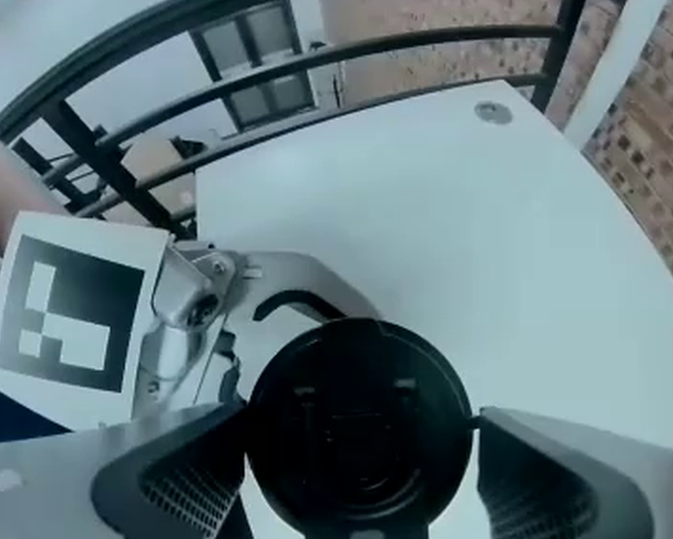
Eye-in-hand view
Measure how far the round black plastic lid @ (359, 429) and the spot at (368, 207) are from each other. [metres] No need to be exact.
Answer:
0.31
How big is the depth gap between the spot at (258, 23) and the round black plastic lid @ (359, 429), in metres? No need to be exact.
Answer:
2.48
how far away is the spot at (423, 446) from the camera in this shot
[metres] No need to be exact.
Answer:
0.10
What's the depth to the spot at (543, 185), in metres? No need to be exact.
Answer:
0.34
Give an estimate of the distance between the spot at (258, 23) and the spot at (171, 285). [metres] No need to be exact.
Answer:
3.78
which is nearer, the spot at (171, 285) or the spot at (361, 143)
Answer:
spot at (171, 285)
